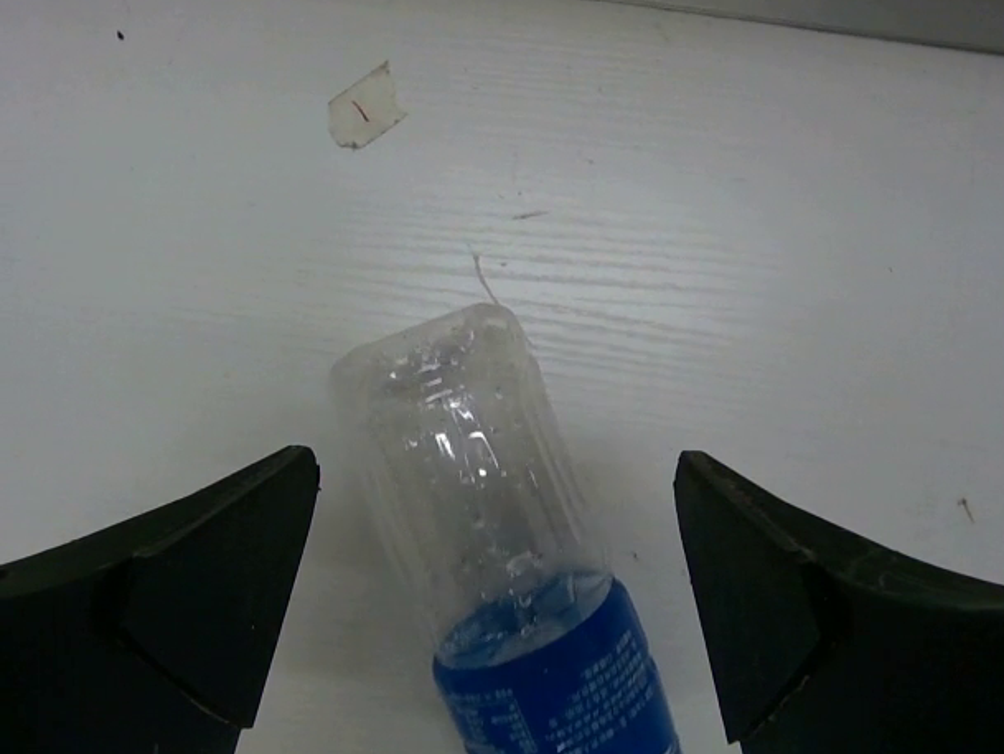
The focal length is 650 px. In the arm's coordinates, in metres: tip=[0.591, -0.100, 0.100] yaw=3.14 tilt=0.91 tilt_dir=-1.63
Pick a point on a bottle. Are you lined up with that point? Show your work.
Bottle: pixel (544, 669)
Spot straight below the gripper: (486, 443)
Offset right in the image ≈ 0.015 m
Offset up in the image ≈ -0.058 m
Image right, in the arm's axes = (cos(yaw), sin(yaw)) = (cos(3.14), sin(3.14)) = (-1.000, 0.002)
Image up, in the arm's axes = (-sin(yaw), cos(yaw)) = (-0.002, -1.000)
Move = offset right × image right + offset up × image up = 0.015 × (-1.000, 0.002) + (-0.058) × (-0.002, -1.000) = (-0.015, 0.058) m
Goal = tip + move = (0.591, -0.100) + (-0.015, 0.058) = (0.576, -0.042) m
Length of the move = √((-0.015)² + 0.058²) = 0.060 m
Lined up (within 0.02 m)? 0.060 ≥ 0.02, so no
